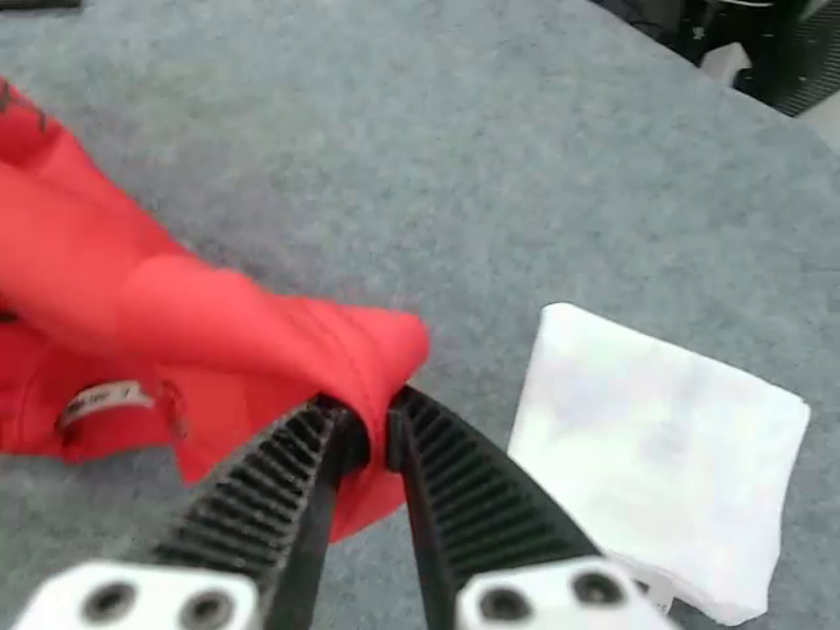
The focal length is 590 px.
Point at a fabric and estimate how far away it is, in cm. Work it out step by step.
Position in the image: (658, 442)
Edges: (516, 417), (779, 518)
Size in the image = √((779 − 516)² + (518 − 417)²) = 282 px
Actual size ≈ 17.1 cm
Depth = focal length × actual size ÷ size in the image = 590 × 17.1 ÷ 282 = 35.8 cm
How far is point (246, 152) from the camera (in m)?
0.36
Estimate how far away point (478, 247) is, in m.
0.37
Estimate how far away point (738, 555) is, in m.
0.35
